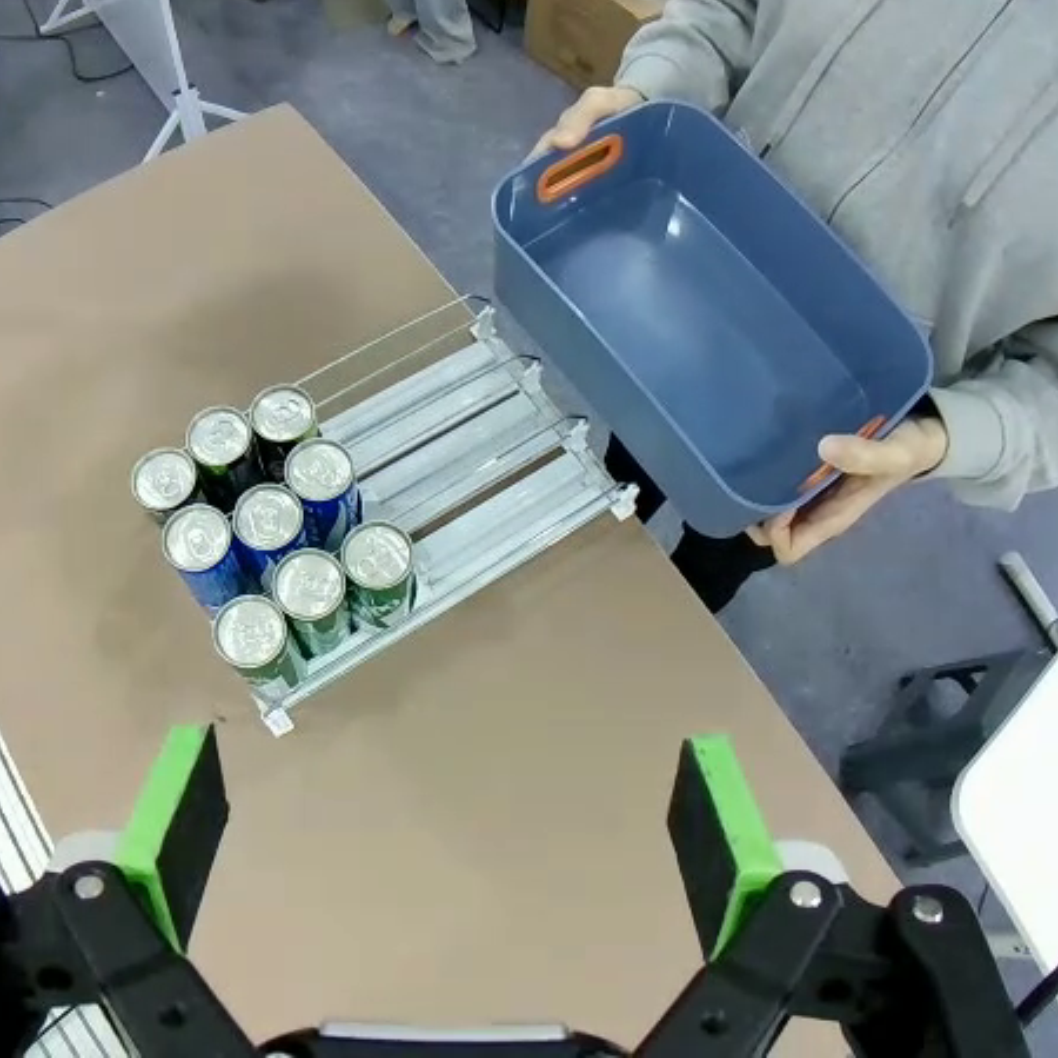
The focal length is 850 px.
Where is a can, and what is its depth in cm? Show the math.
Pixel: (306, 581)
Edge pixels: (284, 615), (343, 585)
Apparent size = sqrt((343 - 284)^2 + (615 - 585)^2) = 66 px
Physical size ≈ 4.6 cm
Depth = focal length * physical size / apparent size = 850 * 4.6 / 66 = 59.2 cm
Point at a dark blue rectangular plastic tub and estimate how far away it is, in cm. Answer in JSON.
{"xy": [720, 327], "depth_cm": 60.4}
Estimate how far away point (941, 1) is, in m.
0.39
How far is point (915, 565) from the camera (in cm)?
173.2
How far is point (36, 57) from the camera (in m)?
2.21
